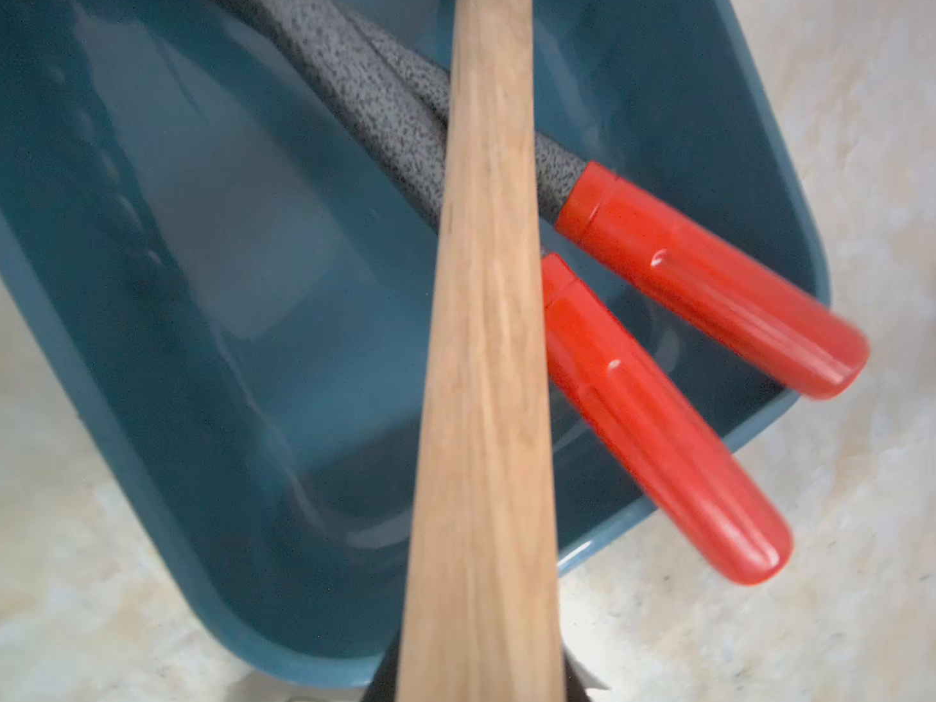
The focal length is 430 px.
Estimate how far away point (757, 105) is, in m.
0.16
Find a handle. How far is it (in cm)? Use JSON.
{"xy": [653, 429], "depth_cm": 13.1}
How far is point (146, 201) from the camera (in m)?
0.17
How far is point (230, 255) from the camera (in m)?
0.18
